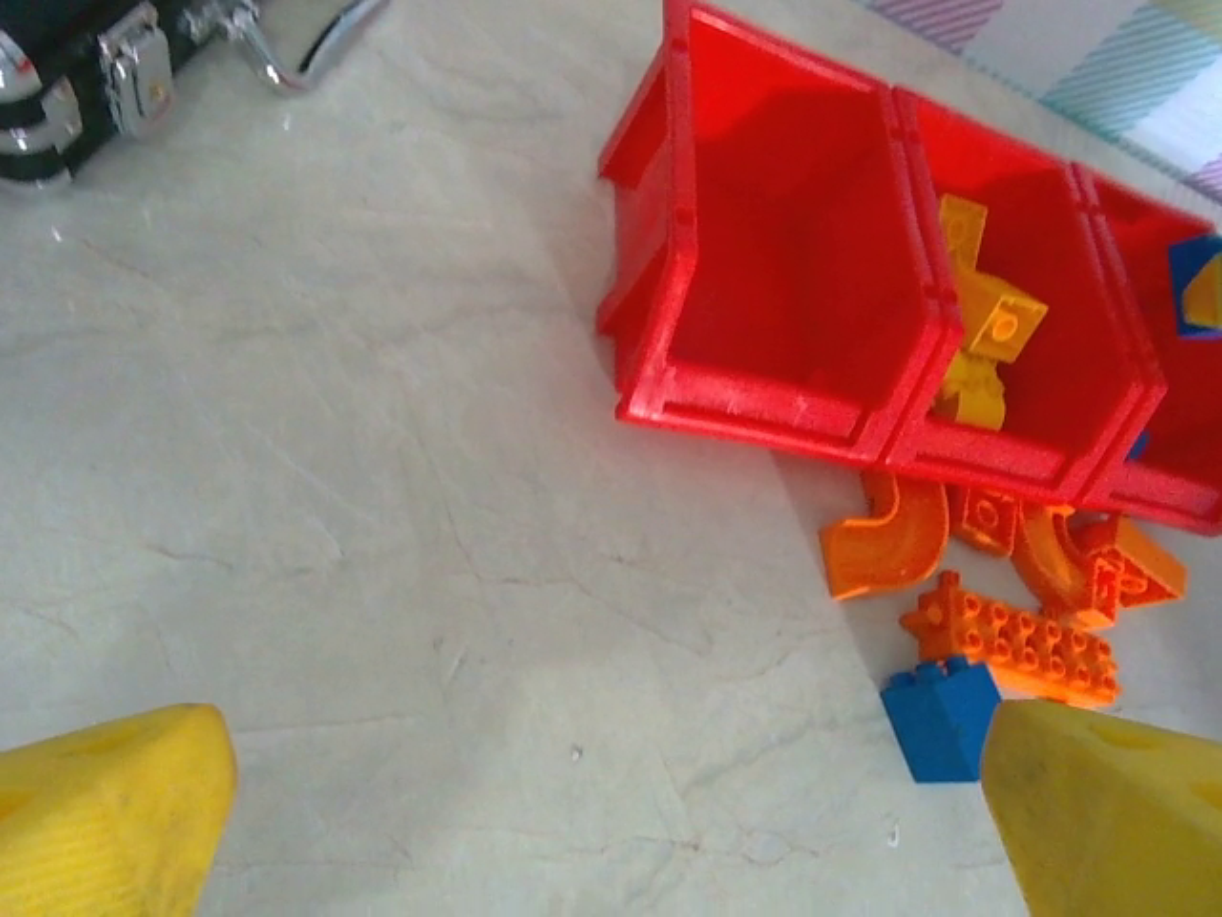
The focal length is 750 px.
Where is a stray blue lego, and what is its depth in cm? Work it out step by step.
Pixel: (940, 705)
Endpoints: (900, 741), (999, 702)
Size in the image = sqrt((999 - 900)**2 + (741 - 702)**2) = 106 px
Physical size ~ 4.2 cm
Depth = focal length * physical size / size in the image = 750 * 4.2 / 106 = 29.7 cm
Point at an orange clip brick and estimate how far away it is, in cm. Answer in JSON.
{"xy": [1041, 658], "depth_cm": 33.3}
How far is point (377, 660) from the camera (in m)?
0.244
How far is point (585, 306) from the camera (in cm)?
33.2
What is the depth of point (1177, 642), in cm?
40.2
